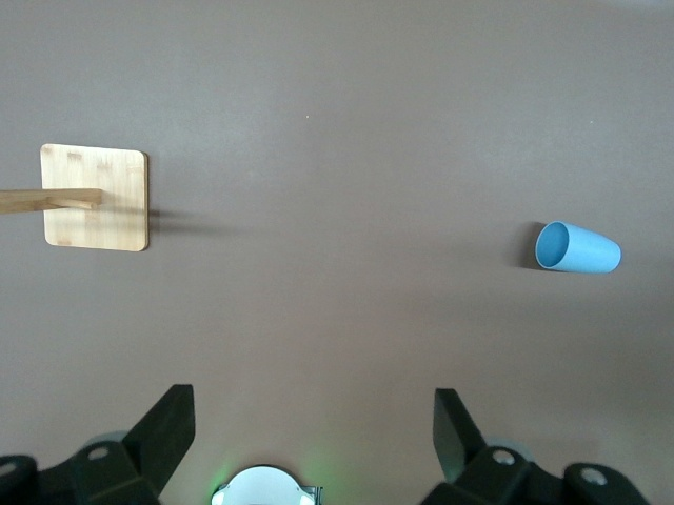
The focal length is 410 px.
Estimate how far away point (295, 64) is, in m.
0.623
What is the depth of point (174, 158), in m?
0.643
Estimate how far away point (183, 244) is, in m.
0.667
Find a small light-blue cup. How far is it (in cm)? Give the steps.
Pixel: (567, 247)
Opposite edges: (575, 272), (582, 228)
Size in pixels = √((582 - 575)² + (272 - 228)²) = 45 px
Real size ≈ 6.9 cm
Depth = focal length × real size / size in pixels = 410 × 6.9 / 45 = 62.9 cm
